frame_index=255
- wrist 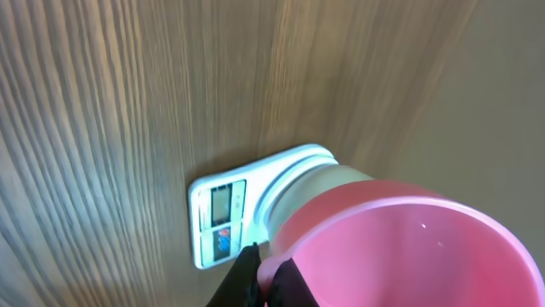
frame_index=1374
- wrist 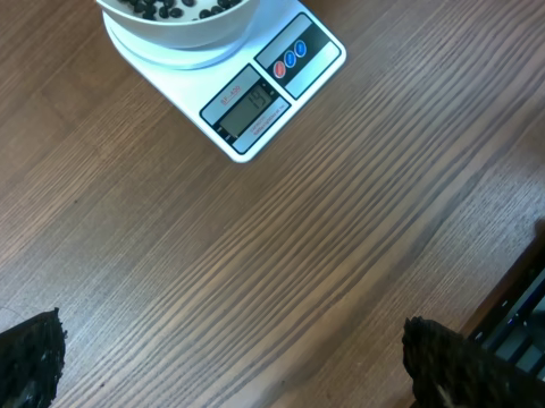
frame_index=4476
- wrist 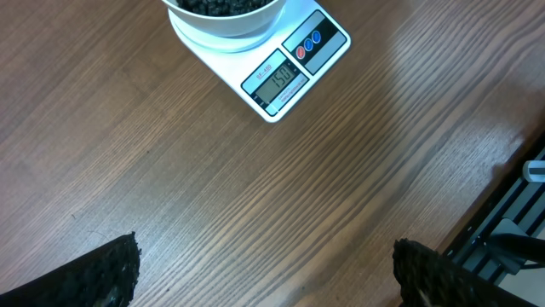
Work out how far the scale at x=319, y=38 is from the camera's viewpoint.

0.341 m

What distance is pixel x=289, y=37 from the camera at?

0.336 m

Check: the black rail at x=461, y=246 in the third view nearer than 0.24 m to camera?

No

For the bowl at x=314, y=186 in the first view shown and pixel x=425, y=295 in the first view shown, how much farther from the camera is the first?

0.223 m

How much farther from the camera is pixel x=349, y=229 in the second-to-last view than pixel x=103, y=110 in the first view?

0.122 m

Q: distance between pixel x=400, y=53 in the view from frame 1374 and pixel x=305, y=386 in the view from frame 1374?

0.325 m

